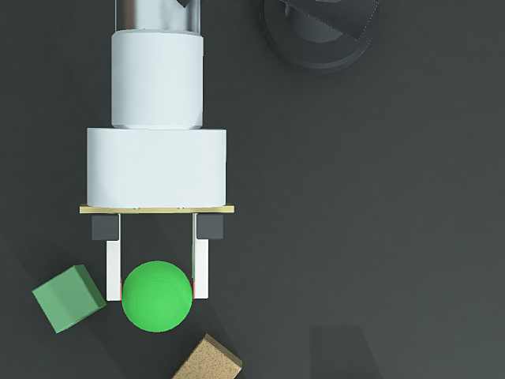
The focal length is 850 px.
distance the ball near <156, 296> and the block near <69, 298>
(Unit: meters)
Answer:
0.143 m
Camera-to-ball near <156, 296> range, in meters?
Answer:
0.657 m
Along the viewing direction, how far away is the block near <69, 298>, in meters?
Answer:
0.767 m
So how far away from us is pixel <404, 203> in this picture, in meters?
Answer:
0.817 m
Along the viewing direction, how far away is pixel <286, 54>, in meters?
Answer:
0.793 m
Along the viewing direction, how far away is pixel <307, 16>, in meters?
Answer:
0.717 m
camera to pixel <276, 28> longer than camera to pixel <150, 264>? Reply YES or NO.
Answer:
YES
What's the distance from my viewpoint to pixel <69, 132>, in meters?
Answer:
0.822 m
